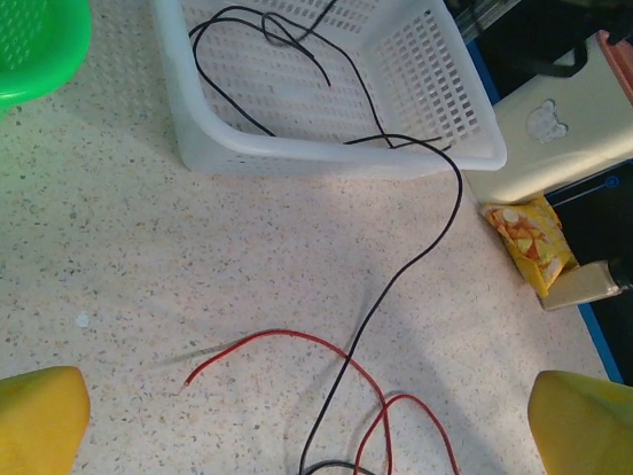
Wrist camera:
Quick one: the surface at (85,86) or the snack packet seen at (530,242), which is farther out from the camera? -> The snack packet seen at (530,242).
Can you tell how far the small bottle seen at (587,286) is from the camera? -> 21.5 inches.
Do you think the surface at (627,470) or the surface at (591,242) is closer to the camera? -> The surface at (627,470).
Let me know the depth of the surface at (345,6). -> 19.9 inches.
i need the depth for the surface at (444,470) -> 15.6 inches.
What is the true 3D distance from the snack packet seen at (530,242) to the small bottle seen at (587,286)? -> 3.2 inches.
Please tell me the depth of the surface at (391,360) as seen from the camera. -> 16.1 inches.
Please determine how far apart the surface at (591,242) and the surface at (85,86) are. -> 27.8 inches.
